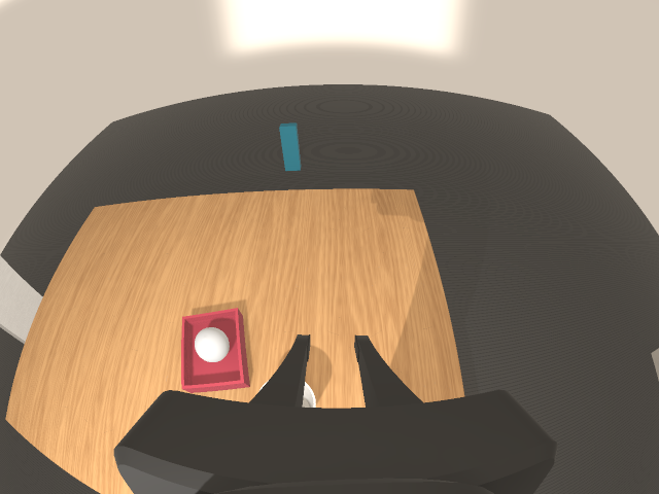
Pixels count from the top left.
- deeper object, the tray at [218, 369] vs the point at [541, 378]: The point at [541, 378].
- closer: the point at [493, 204] or the point at [169, 286]: The point at [169, 286].
- camera range to the ball at [211, 345]: 0.426m.
- the point at [538, 191] depth from viewpoint: 2.110m.
- the point at [43, 344] z-depth: 0.439m.
